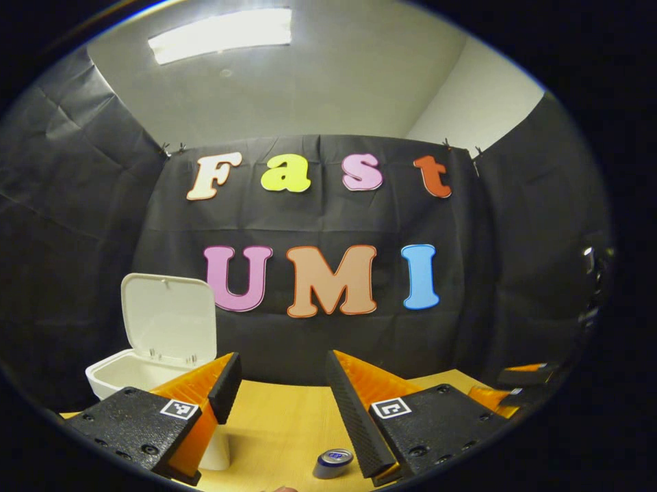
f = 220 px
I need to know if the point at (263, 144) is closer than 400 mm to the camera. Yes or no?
no
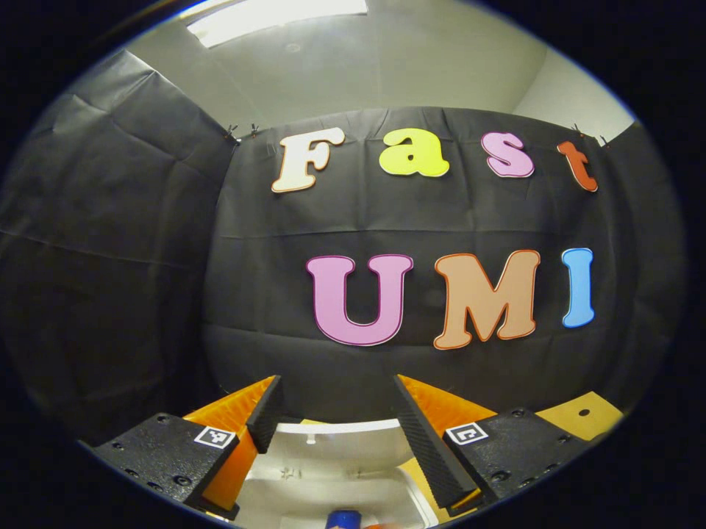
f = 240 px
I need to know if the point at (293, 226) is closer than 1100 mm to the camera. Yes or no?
yes
